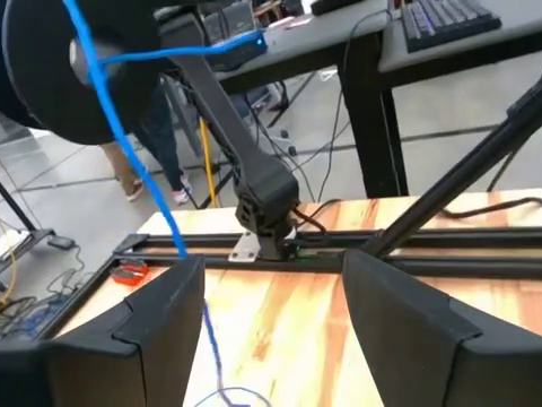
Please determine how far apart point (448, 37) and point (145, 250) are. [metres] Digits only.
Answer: 0.72
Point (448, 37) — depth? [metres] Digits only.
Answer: 0.72
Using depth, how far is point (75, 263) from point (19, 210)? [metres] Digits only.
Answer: 0.80
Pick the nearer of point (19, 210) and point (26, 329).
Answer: point (26, 329)
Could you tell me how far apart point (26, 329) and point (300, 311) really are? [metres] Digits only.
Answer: 2.14
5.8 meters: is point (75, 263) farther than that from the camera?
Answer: No.
